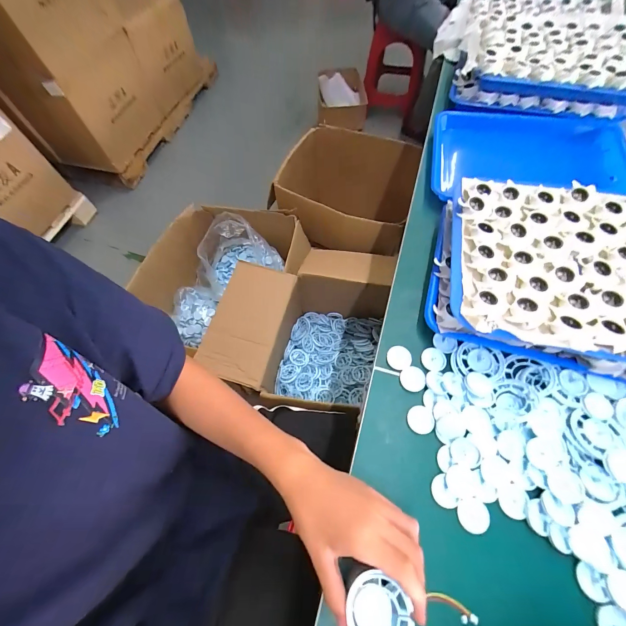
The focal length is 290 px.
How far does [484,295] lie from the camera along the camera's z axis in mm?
350

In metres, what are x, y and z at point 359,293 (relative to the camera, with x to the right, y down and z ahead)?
(0.169, -0.069, 1.053)

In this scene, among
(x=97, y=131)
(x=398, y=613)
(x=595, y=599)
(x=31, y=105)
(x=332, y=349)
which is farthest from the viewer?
(x=97, y=131)

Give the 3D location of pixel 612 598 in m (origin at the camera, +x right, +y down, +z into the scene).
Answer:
(0.280, 0.266, 0.274)

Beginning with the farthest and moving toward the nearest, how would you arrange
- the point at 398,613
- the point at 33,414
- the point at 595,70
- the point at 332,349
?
the point at 332,349, the point at 595,70, the point at 398,613, the point at 33,414

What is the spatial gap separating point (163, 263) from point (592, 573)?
3.802 feet

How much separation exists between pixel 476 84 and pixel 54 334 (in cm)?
79.9

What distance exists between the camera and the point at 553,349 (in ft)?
1.188

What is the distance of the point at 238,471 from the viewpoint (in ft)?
1.440

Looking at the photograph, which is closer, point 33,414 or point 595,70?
point 33,414

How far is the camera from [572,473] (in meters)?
0.313

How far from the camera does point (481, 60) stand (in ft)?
1.801

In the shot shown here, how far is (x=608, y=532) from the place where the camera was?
29.1cm

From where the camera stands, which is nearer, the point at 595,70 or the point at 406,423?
the point at 406,423

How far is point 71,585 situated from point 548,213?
625 millimetres

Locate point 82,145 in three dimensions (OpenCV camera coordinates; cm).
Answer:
(-107.5, -77.9, 136.7)

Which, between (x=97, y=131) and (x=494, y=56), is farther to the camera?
(x=97, y=131)

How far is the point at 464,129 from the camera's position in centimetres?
59.4

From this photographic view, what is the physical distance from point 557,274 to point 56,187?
5.658 ft

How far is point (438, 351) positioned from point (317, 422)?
1.067ft

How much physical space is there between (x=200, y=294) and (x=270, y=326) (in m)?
0.401

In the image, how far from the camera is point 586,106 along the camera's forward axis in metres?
0.543

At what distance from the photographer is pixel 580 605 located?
0.914ft
